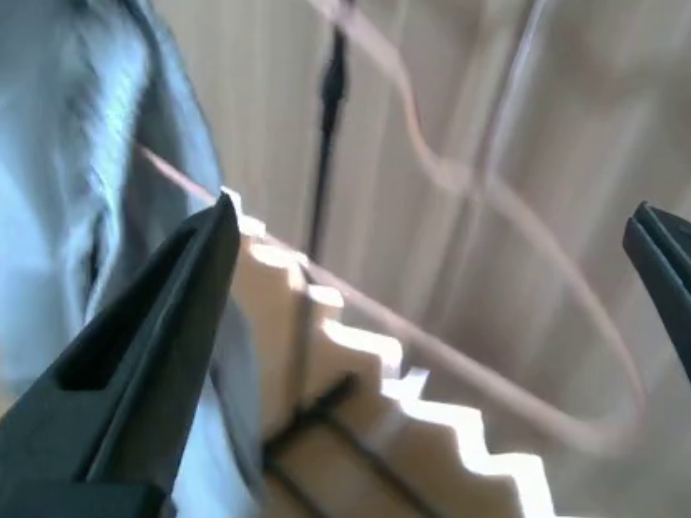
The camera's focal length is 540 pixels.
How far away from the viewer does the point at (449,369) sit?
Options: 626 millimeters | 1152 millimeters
1152 millimeters
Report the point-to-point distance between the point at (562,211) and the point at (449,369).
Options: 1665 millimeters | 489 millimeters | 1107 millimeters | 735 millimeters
489 millimeters
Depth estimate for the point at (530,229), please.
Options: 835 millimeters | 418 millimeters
835 millimeters
